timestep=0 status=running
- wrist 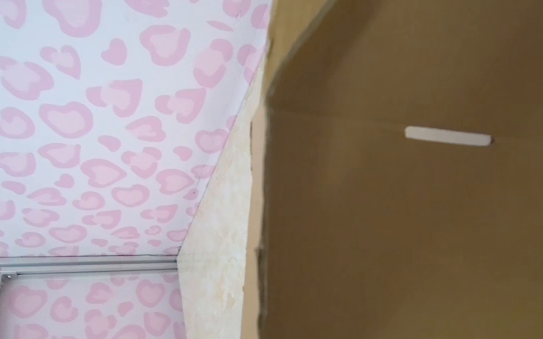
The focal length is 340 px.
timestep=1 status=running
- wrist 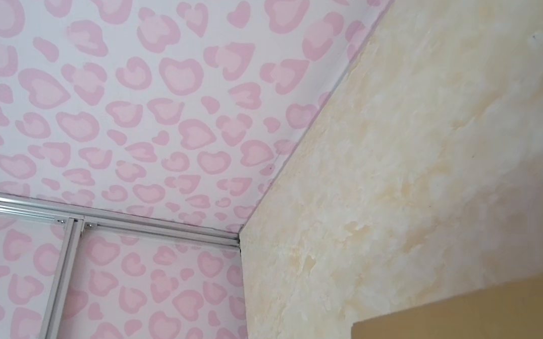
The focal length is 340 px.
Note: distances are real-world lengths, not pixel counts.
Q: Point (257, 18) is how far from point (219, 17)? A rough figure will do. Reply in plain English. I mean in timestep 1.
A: Measured in 3D, the distance from point (219, 17) to point (257, 18) is 6 cm.
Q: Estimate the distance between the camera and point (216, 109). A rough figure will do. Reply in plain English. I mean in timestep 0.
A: Point (216, 109) is at a depth of 57 cm.
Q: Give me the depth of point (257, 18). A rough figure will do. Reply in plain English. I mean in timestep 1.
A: Measured from the camera, point (257, 18) is 54 cm away.
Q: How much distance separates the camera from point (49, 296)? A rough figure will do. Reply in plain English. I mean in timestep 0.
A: In camera coordinates, point (49, 296) has a depth of 71 cm.
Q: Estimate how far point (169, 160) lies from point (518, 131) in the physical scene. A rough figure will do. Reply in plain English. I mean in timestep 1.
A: The vector from point (518, 131) to point (169, 160) has a length of 58 cm.
